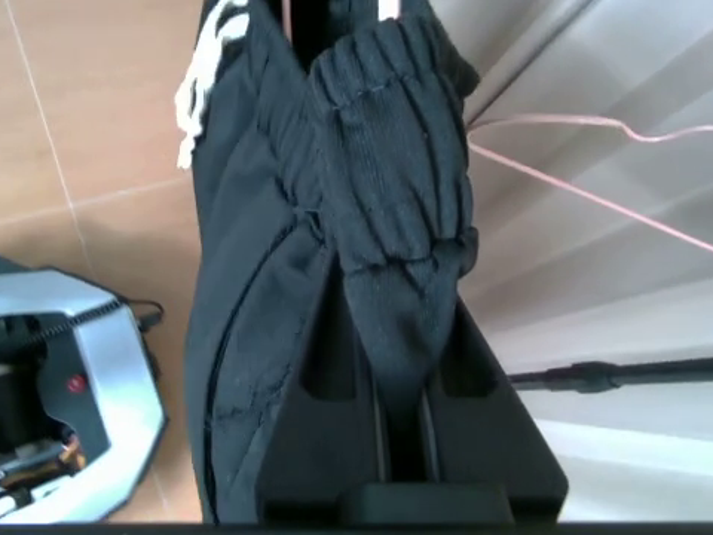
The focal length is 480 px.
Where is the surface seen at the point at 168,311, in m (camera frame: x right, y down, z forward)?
(-0.468, 0.109, 1.172)

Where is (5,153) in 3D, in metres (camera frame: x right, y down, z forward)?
(-0.866, -0.280, 1.138)

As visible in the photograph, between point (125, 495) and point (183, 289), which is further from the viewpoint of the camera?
point (183, 289)

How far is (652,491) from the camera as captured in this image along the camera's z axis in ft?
2.806

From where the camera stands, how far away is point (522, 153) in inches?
35.03

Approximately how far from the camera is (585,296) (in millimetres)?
856

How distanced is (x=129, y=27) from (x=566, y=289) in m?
1.322

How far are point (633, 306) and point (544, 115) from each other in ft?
1.132

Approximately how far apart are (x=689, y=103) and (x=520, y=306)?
53.2cm

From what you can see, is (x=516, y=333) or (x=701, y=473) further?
(x=516, y=333)

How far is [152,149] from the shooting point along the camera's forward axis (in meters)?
1.257

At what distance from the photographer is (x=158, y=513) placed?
1.072 metres

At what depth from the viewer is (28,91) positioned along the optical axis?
1.188m

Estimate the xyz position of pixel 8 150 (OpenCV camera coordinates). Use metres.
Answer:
(-0.862, -0.289, 1.142)

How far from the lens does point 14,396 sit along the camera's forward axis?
2.725ft

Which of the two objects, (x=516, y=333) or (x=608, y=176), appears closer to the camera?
(x=608, y=176)

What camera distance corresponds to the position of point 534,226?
3.053 ft

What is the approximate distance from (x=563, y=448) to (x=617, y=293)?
0.436 meters

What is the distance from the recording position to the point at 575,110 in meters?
0.751

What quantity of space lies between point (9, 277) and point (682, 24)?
1.151m

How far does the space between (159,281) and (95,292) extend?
0.818 feet
